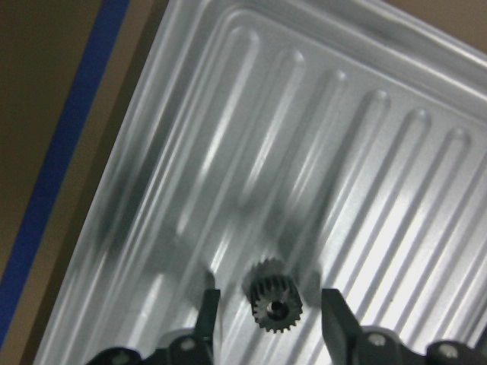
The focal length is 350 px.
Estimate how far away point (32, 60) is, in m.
0.14
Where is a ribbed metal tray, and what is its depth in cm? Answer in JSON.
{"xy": [308, 134], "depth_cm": 15.2}
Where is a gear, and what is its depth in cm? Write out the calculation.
Location: (276, 303)
Edge pixels: (270, 276), (282, 331)
Size in the image = sqrt((282 - 270)**2 + (331 - 276)**2) = 56 px
Real size ~ 2.3 cm
Depth = focal length * real size / size in the image = 350 * 2.3 / 56 = 14.4 cm
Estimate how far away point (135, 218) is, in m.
0.15
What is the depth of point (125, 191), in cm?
15.1
